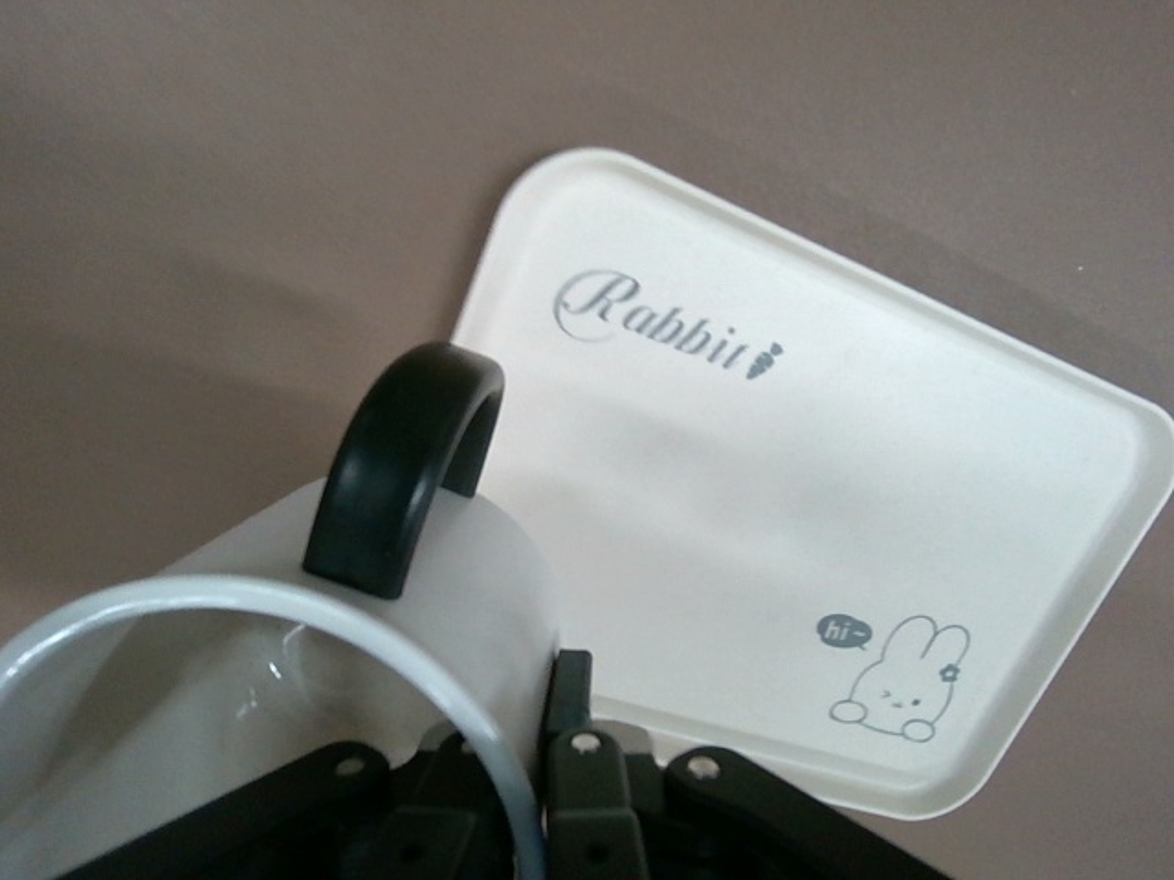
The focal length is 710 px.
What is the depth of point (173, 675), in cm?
15.4
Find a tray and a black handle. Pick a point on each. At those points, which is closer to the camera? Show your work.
Tray: at (837, 517), depth ≈ 29.4 cm
Black handle: at (417, 439), depth ≈ 10.7 cm
Compare the depths: 10.7 < 29.4
Closer to the camera: black handle
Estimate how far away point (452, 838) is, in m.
0.09
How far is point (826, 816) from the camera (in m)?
0.10
